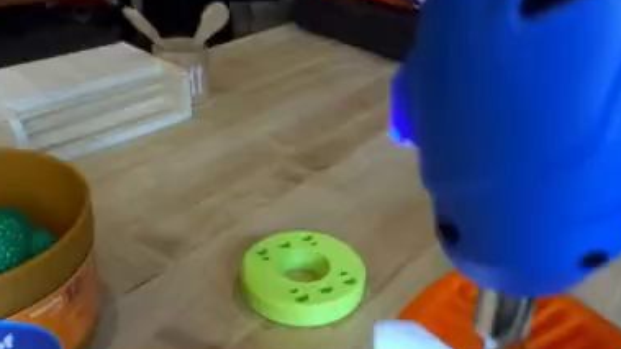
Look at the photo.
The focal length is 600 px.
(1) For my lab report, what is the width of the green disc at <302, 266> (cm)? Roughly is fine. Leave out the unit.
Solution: 8
